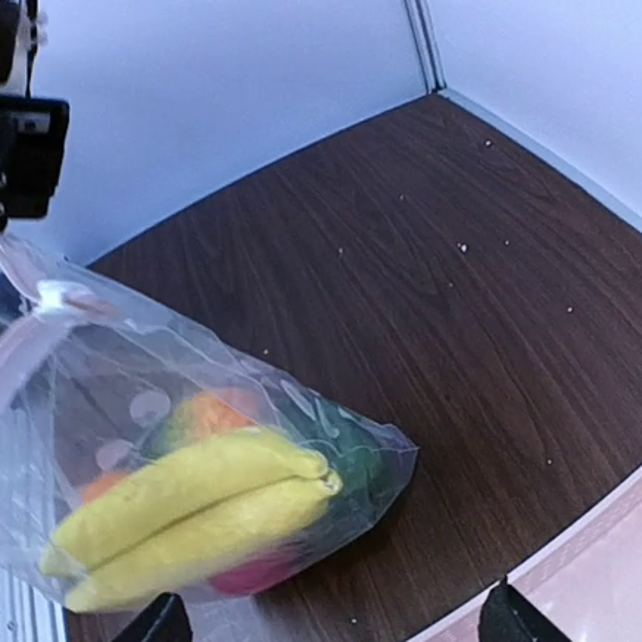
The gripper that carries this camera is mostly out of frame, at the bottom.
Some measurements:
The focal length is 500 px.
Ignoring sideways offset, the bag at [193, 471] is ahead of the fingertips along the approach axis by 113 mm.
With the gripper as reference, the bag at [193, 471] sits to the left.
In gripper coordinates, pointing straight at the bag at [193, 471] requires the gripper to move down.
